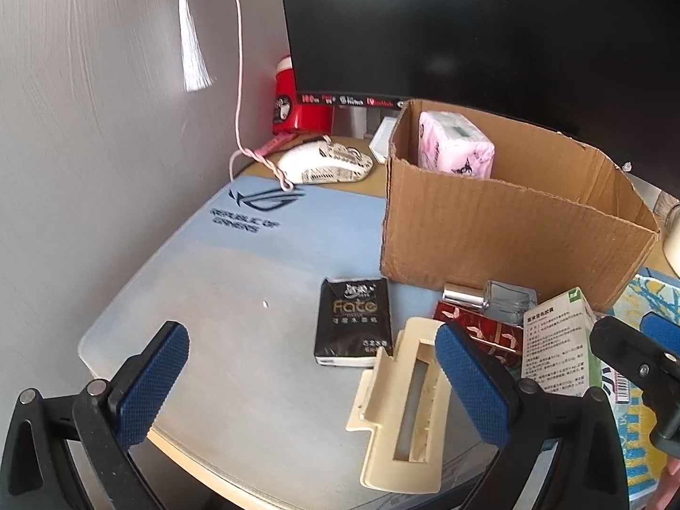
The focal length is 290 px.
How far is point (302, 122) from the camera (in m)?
0.434
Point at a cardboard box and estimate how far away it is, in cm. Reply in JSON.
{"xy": [557, 220], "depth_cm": 12.8}
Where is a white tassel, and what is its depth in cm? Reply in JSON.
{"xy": [194, 68], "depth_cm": 26.9}
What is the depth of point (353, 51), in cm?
26.0
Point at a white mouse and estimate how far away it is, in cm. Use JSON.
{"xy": [312, 162], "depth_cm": 33.2}
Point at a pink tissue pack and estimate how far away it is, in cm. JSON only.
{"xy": [452, 145], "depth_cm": 16.3}
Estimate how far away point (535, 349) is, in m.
0.128
